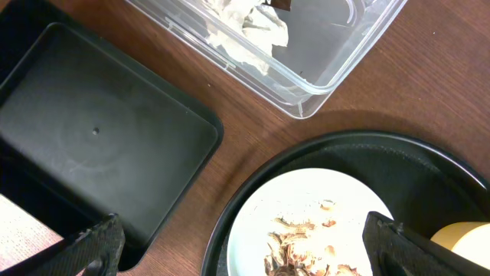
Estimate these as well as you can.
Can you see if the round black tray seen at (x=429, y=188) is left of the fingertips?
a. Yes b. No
b
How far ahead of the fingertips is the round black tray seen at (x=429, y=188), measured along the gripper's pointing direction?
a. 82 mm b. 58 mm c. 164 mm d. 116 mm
c
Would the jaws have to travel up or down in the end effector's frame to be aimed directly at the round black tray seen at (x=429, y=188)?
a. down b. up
a
